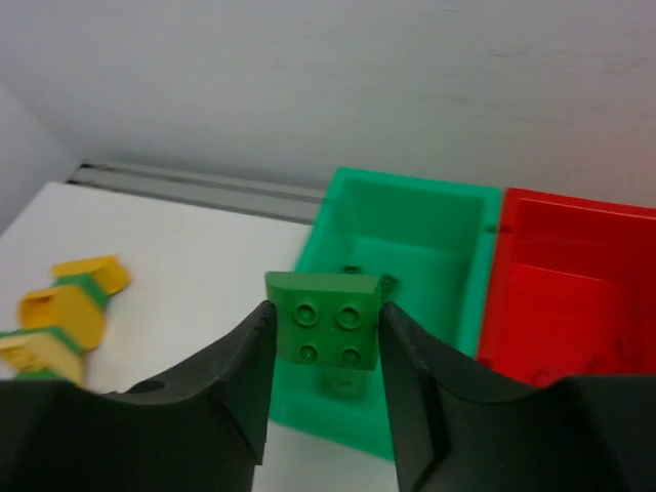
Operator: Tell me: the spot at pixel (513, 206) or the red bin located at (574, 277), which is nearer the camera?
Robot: The spot at pixel (513, 206)
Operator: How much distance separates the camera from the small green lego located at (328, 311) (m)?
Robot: 0.137 meters
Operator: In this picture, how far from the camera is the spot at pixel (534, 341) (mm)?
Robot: 284 millimeters
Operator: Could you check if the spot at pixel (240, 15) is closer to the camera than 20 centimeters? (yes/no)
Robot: No
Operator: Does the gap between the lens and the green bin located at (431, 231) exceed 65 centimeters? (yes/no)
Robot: No
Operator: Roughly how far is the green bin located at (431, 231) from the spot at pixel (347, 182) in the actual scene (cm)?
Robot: 7.7 centimeters
